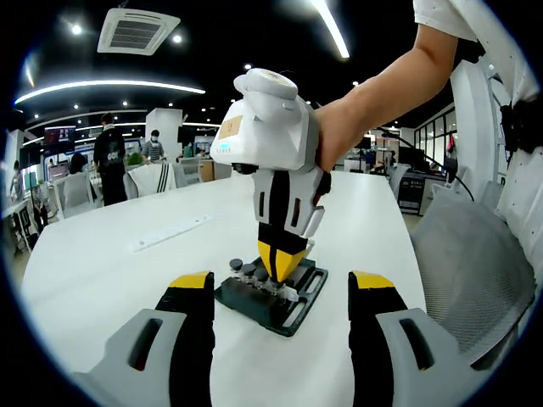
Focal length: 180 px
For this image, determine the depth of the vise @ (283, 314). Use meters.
Its depth is about 0.198 meters.
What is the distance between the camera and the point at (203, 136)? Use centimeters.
Depth: 592.2 centimeters.
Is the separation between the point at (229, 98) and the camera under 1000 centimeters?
Yes
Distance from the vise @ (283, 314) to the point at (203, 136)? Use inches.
My estimate is 266.8 inches.
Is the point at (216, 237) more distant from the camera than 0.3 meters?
Yes
